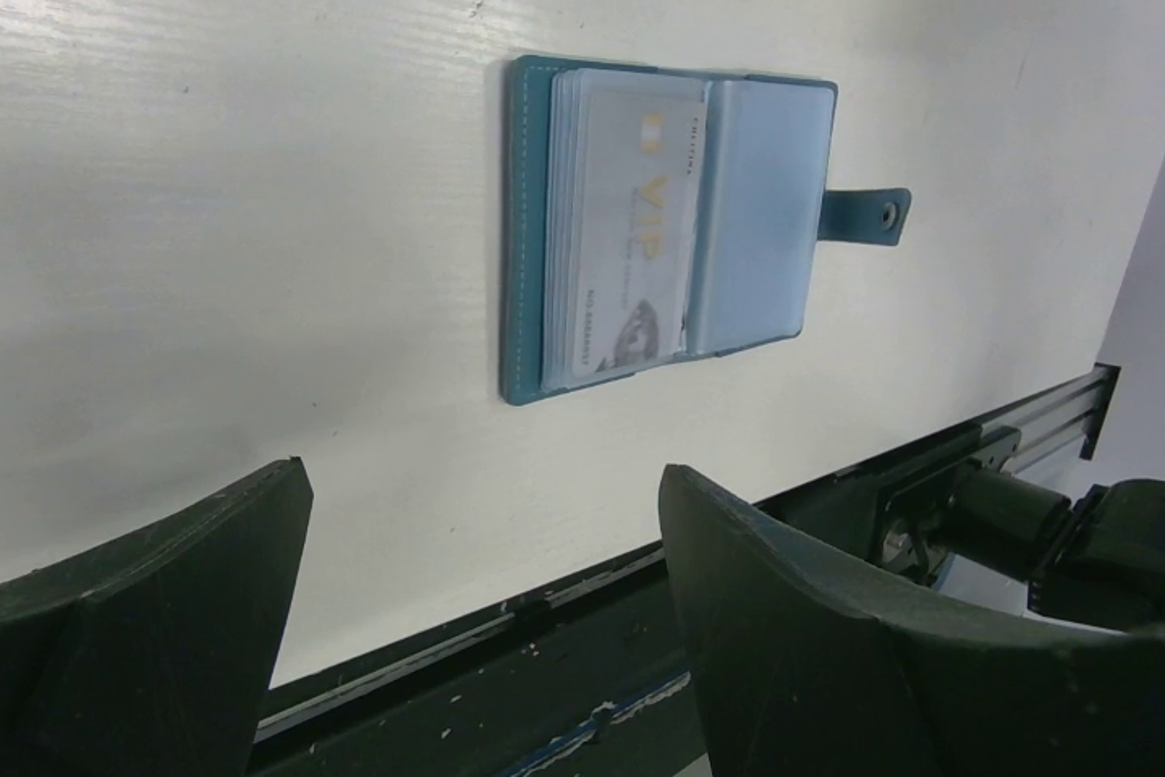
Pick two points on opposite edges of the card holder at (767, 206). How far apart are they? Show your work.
Physical size ≈ 10.0 cm
Edges: (703, 356), (710, 73)
Apparent size = sqrt((710 - 703)^2 + (356 - 73)^2) = 283 px
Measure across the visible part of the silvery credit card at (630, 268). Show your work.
Physical size ≈ 8.8 cm
Edges: (621, 370), (647, 95)
Apparent size = sqrt((647 - 621)^2 + (370 - 95)^2) = 276 px
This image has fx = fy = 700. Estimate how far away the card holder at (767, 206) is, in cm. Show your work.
Distance = focal length * physical size / apparent size = 700 * 10.0 / 283 = 24.7 cm
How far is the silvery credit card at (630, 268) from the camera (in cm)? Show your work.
Distance = focal length * physical size / apparent size = 700 * 8.8 / 276 = 22.3 cm
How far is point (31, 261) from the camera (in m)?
0.146
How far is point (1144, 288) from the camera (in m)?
0.603
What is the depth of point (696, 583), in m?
0.118
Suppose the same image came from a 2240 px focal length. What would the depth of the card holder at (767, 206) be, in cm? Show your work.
Distance = focal length * physical size / apparent size = 2240 * 10.0 / 283 = 79.2 cm
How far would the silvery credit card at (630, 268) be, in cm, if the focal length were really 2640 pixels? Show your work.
Distance = focal length * physical size / apparent size = 2640 * 8.8 / 276 = 84.2 cm
